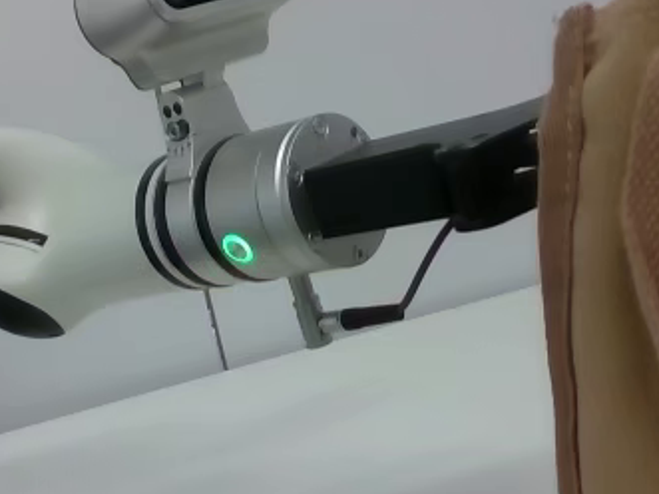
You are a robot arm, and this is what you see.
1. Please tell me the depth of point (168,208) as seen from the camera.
51.3 centimeters
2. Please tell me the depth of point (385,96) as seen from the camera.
90.2 centimeters
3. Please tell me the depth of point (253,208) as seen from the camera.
47.9 centimeters
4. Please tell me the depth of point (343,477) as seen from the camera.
62.5 centimeters
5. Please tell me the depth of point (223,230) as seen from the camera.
49.2 centimeters
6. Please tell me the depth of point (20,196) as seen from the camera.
56.5 centimeters
